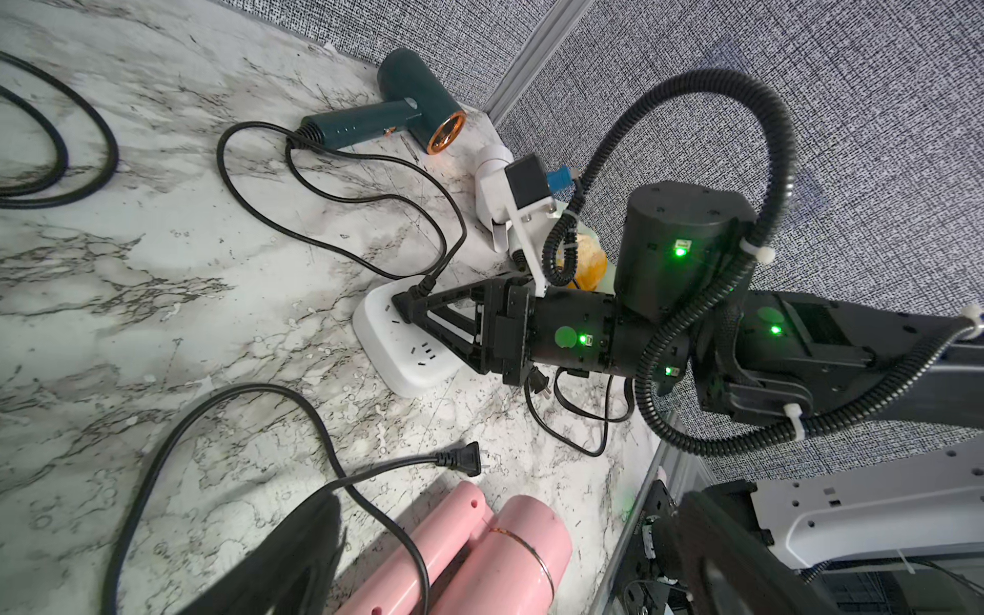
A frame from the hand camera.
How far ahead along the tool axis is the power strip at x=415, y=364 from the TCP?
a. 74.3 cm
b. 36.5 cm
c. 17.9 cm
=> c.
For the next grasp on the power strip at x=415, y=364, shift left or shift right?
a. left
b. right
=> a.
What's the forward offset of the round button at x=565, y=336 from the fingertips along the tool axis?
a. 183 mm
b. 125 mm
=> b.
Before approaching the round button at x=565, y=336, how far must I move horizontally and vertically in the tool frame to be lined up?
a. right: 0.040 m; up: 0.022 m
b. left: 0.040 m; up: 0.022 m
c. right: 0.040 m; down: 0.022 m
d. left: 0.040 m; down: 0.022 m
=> c.
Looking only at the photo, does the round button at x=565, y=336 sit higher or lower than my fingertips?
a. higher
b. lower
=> a.
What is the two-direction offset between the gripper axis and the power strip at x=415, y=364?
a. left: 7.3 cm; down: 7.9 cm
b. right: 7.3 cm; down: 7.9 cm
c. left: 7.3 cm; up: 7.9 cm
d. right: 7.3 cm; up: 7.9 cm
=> a.
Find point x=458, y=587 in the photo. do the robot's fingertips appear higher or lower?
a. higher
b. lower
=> a.
